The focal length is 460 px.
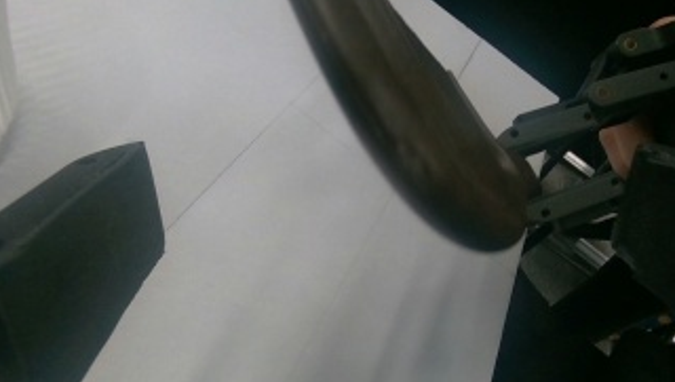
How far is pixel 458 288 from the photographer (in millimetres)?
293

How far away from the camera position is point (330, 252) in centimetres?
26.6

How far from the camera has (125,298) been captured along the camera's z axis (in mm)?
79

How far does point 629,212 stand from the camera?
82 mm

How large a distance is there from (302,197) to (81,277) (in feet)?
0.690

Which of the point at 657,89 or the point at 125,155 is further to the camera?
the point at 657,89

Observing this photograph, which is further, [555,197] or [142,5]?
[142,5]

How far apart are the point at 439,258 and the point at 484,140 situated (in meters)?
0.181

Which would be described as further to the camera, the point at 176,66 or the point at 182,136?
the point at 176,66

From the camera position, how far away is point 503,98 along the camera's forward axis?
0.440 m

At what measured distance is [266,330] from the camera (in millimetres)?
227

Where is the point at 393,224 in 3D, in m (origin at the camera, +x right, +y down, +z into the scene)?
(0.037, 0.022, 0.297)

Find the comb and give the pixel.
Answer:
(408,127)

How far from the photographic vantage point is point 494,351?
279 mm

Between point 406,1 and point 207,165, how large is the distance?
297mm

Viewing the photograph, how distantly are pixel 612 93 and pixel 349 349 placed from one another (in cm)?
17.1

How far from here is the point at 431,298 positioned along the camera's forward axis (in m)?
0.279

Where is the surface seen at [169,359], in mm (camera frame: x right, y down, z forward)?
(-74, 75, 203)
